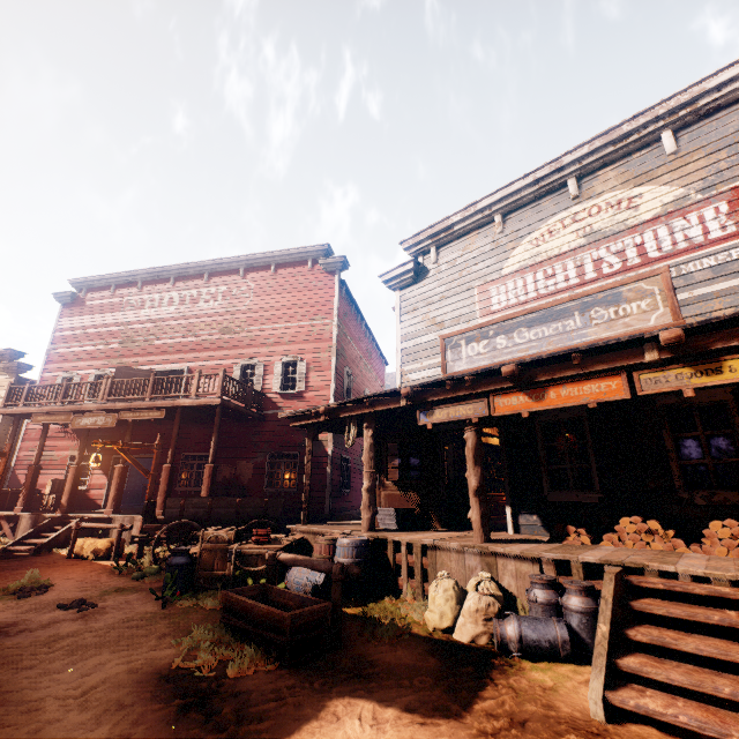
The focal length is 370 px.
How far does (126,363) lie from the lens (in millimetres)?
18219

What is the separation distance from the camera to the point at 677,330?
14.4 feet

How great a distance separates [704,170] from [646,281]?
141 inches

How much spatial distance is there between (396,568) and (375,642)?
253 centimetres

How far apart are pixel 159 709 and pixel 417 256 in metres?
10.5

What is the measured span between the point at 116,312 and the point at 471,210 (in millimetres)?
18826

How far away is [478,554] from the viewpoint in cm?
582

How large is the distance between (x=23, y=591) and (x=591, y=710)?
9.04m

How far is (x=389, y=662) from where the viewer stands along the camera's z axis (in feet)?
13.6

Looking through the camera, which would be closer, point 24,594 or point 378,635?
point 378,635

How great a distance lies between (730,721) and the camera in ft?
9.13

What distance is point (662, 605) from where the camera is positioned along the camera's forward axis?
3896mm

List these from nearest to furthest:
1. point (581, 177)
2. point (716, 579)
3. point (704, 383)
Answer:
point (716, 579) < point (704, 383) < point (581, 177)

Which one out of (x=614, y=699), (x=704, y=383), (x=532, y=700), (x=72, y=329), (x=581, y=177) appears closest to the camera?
(x=614, y=699)

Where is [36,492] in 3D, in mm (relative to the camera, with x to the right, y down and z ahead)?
(-14467, 5341, 16047)

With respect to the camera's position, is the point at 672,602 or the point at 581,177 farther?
the point at 581,177

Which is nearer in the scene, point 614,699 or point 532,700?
point 614,699

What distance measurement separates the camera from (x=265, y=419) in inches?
614

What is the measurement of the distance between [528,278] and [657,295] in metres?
3.63

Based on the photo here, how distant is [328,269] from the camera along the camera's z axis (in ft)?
56.4

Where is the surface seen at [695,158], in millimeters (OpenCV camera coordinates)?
(5952, -3845, 6742)

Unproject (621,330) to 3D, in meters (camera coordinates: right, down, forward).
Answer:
(3.50, -0.54, 5.13)

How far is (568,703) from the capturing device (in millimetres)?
3365
